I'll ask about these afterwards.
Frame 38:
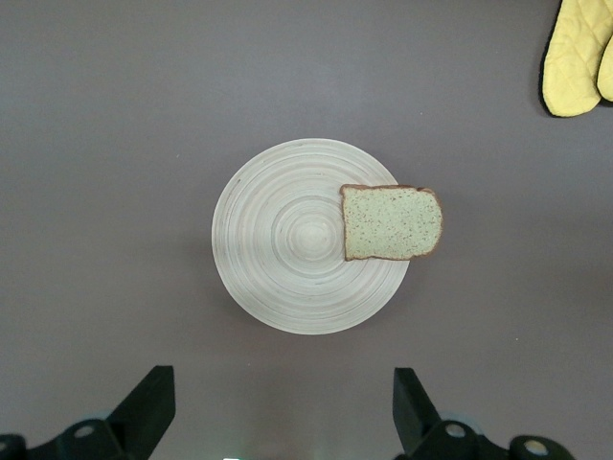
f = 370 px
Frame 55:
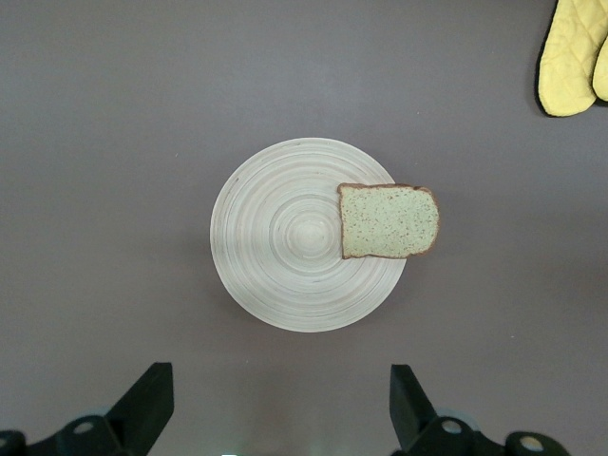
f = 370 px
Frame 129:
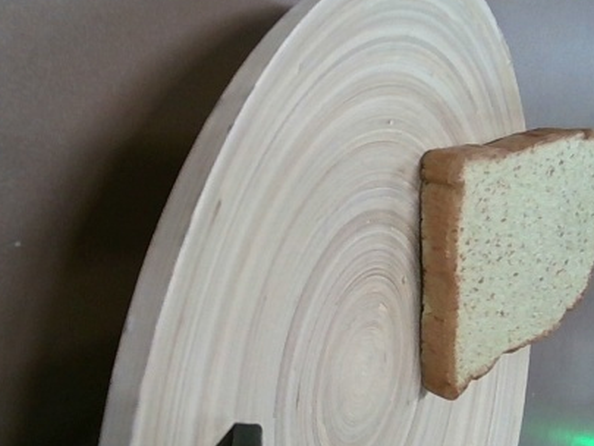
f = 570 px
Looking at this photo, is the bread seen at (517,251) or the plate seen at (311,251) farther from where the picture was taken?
the bread
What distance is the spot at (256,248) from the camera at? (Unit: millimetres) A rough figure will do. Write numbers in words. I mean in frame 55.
five hundred seventy-six millimetres
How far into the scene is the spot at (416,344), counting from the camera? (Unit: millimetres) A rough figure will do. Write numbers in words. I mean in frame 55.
six hundred thirty-two millimetres
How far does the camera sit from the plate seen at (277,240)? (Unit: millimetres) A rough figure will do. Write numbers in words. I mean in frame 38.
five hundred seventy-eight millimetres
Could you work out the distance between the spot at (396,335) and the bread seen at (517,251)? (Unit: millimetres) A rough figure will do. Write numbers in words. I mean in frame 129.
seventy-six millimetres
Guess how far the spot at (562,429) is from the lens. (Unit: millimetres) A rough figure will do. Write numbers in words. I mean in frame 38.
six hundred sixty-eight millimetres
